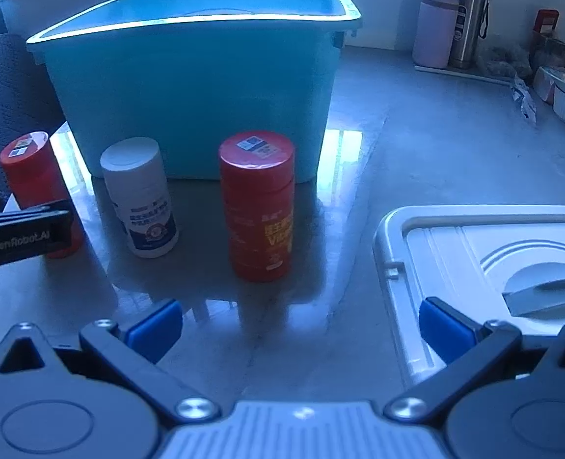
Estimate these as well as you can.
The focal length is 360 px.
Q1. How far off is the spot at (x=200, y=128) from the spot at (x=528, y=86)? (in centimeters) Roughly is fine. Answer in JSON.
A1. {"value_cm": 77}

Q2. how far away is the spot at (x=298, y=119) from the camera in this shot
(in centimeters) Roughly is fine. Answer in JSON.
A2. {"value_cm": 31}

Q3. Would the spot at (x=146, y=273) be more than 70 cm from the camera in this shot? Answer in JSON.
A3. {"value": false}

Q4. Can you tell if the spot at (x=232, y=273) is more than 70 cm away from the camera? Answer in JSON.
A4. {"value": false}

Q5. what is distance of the spot at (x=200, y=128) to the camera
(in centimeters) Roughly is fine. Answer in JSON.
A5. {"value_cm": 32}

Q6. quick q: the spot at (x=528, y=86) farther from cam than the spot at (x=211, y=27)? Answer in JSON.
A6. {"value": true}

